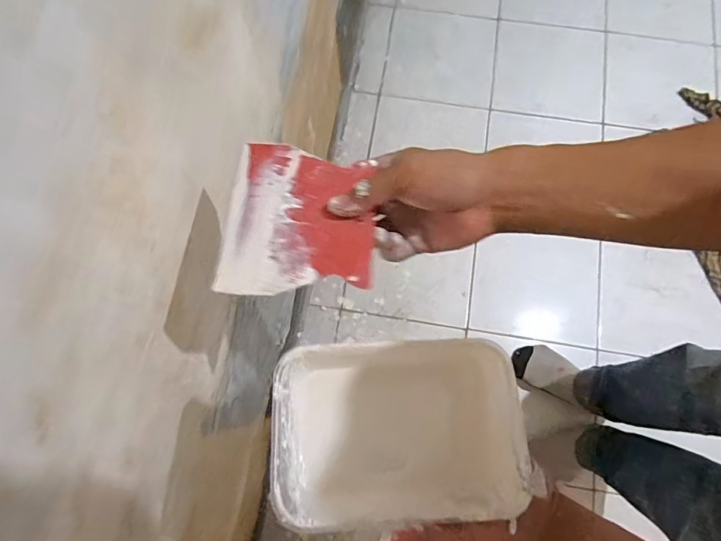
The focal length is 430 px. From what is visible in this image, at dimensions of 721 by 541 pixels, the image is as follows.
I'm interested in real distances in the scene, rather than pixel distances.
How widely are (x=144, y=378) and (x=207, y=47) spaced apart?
0.284 metres

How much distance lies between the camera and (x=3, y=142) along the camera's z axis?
202 mm

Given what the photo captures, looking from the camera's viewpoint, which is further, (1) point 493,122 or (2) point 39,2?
(1) point 493,122

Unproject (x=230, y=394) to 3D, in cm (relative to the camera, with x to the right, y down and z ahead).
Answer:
(-17.2, 16.4, 57.7)

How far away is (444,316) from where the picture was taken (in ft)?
3.312

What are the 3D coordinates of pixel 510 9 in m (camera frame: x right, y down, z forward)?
(0.410, -0.715, 1.193)

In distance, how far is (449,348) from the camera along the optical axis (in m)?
0.324

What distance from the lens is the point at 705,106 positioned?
3.544 ft

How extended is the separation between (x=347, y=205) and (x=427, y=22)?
1.124 meters

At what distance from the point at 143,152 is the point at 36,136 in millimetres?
83

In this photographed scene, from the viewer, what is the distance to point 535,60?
49.01 inches

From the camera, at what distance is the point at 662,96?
1229 mm

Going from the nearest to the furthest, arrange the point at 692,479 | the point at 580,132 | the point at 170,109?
1. the point at 170,109
2. the point at 692,479
3. the point at 580,132

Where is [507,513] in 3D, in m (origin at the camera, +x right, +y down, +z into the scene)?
(0.095, 0.157, 0.280)

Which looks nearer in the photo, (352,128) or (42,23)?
(42,23)

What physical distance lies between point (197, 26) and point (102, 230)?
0.192 metres

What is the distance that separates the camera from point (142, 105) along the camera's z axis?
0.947 feet

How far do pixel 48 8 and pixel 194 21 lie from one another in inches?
6.04

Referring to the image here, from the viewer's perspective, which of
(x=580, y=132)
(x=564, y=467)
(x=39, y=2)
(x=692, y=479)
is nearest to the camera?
(x=39, y=2)

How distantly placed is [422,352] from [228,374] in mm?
310

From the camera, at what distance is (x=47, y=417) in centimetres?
24.6

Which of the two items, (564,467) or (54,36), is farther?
(564,467)

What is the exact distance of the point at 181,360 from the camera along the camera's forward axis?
0.412m
